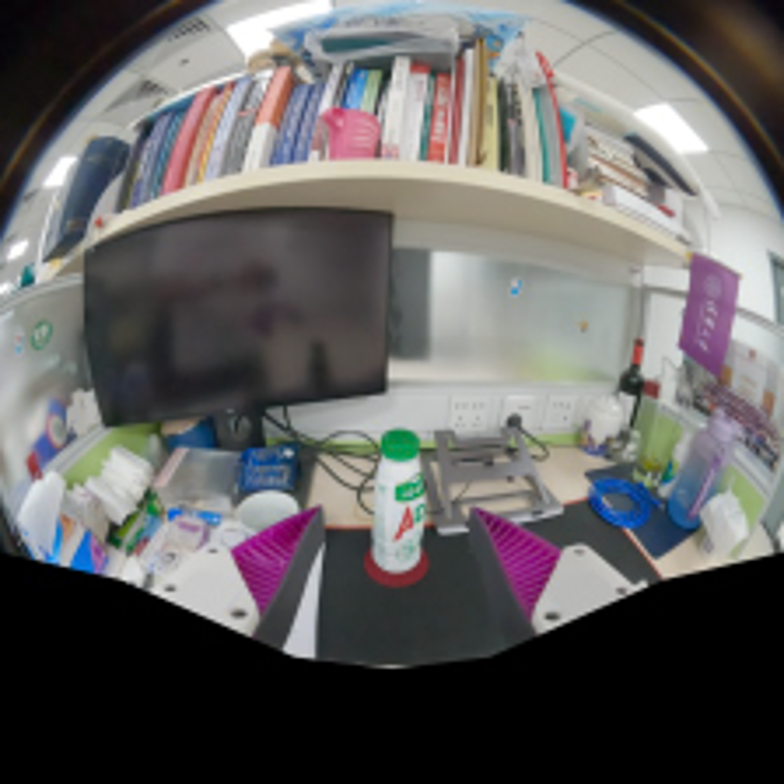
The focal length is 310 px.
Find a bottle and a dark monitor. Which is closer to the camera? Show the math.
Bottle: at (397, 519), depth ~ 31.6 cm
Dark monitor: at (225, 313), depth ~ 39.9 cm
Comparison: 31.6 < 39.9
Closer: bottle
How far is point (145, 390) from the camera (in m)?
0.374
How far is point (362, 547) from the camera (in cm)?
40.1
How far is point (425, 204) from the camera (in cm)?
38.7
